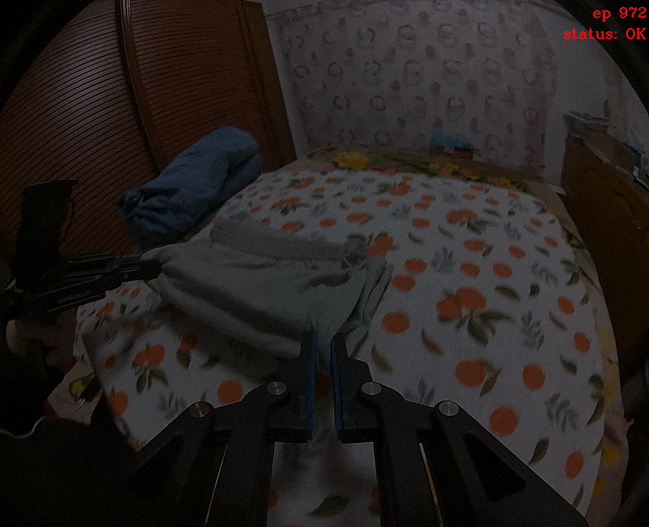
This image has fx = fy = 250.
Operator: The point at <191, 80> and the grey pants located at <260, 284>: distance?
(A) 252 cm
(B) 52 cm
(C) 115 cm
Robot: (C)
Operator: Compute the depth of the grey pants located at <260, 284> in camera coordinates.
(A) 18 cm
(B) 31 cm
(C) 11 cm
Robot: (A)
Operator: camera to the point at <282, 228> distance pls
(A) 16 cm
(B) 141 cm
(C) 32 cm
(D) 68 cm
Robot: (C)
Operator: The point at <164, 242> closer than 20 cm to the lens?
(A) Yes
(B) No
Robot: (B)
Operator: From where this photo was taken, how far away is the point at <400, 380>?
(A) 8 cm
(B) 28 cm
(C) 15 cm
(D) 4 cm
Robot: (C)
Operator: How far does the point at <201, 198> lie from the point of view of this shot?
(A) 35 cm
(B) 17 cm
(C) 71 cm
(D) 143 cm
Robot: (A)
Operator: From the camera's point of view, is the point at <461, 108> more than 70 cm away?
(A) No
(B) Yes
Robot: (B)
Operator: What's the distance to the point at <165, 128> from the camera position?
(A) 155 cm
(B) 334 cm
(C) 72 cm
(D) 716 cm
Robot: (C)
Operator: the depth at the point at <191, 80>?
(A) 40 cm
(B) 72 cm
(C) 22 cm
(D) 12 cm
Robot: (B)
